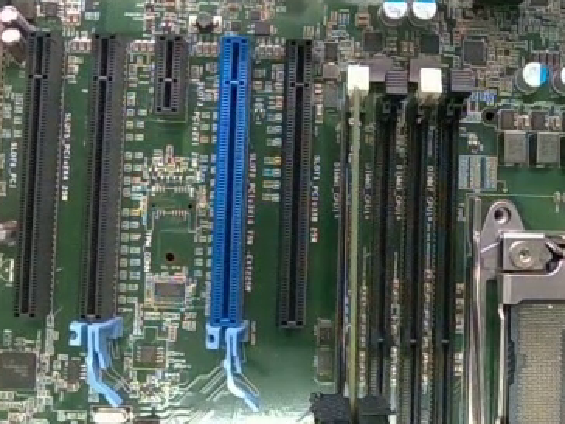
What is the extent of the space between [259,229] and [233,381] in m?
0.047

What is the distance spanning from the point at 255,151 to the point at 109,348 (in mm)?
77

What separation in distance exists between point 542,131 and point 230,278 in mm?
111

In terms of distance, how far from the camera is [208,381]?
0.650 feet

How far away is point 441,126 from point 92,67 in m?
0.114

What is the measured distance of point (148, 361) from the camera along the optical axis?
7.84 inches

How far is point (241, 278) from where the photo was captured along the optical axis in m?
0.194

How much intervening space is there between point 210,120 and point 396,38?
67 millimetres

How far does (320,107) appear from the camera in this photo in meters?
0.197

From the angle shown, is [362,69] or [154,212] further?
[154,212]

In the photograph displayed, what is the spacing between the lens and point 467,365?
193 mm

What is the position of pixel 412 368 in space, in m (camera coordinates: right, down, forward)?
(0.041, 0.050, 0.194)

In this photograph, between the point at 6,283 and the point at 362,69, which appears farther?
the point at 6,283

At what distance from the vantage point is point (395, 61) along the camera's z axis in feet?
0.645

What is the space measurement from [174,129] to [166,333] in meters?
0.065

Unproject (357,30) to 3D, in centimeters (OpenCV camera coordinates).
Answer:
(2.5, -6.0, 19.8)

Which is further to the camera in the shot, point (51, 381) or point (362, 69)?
point (51, 381)

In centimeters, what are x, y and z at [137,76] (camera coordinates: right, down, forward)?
(-4.7, -4.4, 20.1)

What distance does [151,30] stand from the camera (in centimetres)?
20.1

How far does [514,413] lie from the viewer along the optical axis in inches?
7.51

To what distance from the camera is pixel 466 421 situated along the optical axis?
0.193m
